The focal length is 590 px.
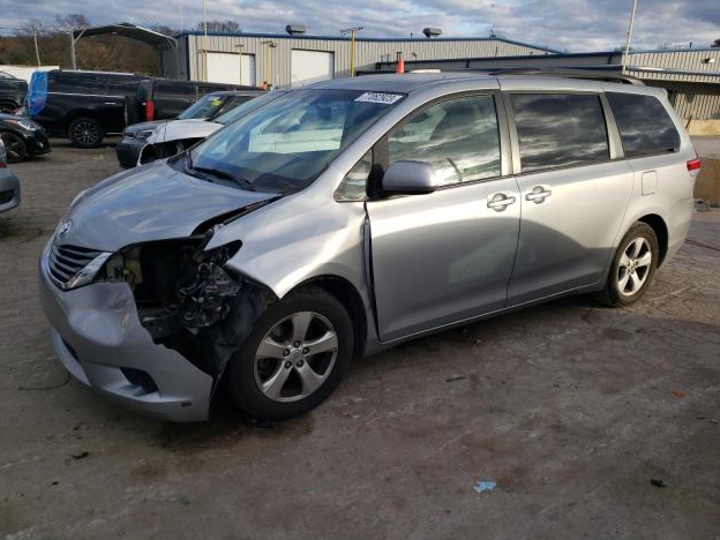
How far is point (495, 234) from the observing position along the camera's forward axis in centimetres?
367

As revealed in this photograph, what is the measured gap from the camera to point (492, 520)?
2.51m

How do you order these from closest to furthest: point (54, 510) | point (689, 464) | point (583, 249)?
1. point (54, 510)
2. point (689, 464)
3. point (583, 249)

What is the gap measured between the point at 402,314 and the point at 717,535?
178 centimetres

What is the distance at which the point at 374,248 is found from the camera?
124 inches

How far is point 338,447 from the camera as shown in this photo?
297 centimetres

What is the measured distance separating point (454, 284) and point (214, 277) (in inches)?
57.6

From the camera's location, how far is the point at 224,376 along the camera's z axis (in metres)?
2.87

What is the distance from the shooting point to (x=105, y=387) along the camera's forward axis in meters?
2.84

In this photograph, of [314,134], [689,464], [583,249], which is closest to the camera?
[689,464]

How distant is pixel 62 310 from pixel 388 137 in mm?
1917

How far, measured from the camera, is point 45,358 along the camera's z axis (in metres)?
3.72

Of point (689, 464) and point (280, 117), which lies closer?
point (689, 464)

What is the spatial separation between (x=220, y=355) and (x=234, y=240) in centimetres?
55

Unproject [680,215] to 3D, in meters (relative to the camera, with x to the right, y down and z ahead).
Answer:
(2.67, -0.46, 4.97)

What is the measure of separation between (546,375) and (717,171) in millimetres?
8378

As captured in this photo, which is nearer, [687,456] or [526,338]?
[687,456]

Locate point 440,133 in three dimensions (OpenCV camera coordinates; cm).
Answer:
(48, -81, 353)

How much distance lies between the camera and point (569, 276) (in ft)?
14.1

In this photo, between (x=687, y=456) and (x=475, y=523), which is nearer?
(x=475, y=523)

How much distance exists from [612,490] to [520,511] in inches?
19.1

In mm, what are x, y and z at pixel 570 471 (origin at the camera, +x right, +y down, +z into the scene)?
(1012, 967, 2856)

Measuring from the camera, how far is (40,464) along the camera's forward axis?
2748 millimetres
